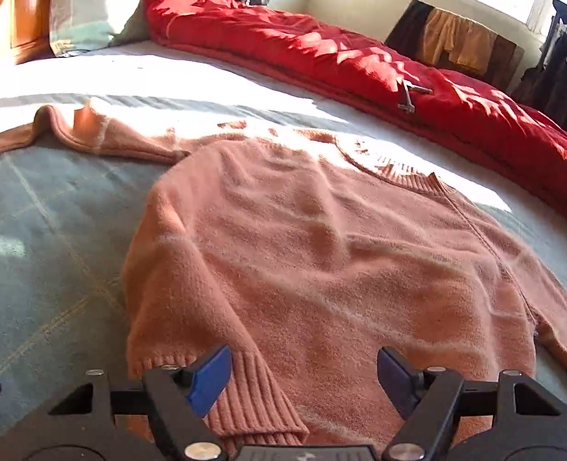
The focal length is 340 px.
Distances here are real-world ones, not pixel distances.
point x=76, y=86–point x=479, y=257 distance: 79 cm
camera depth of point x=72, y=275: 25 cm
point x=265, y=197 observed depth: 36 cm
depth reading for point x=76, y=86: 60 cm
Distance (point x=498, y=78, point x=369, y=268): 170 cm
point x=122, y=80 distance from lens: 65 cm
